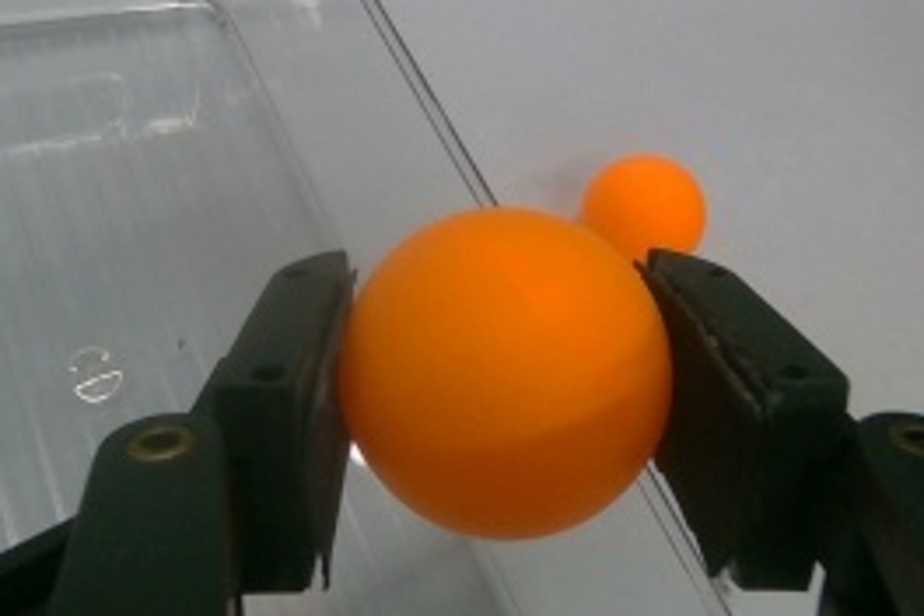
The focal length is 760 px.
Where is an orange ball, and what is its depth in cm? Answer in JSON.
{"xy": [505, 369], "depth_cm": 6.9}
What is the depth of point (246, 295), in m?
0.215
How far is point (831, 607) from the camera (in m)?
0.069
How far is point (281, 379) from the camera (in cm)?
7.3
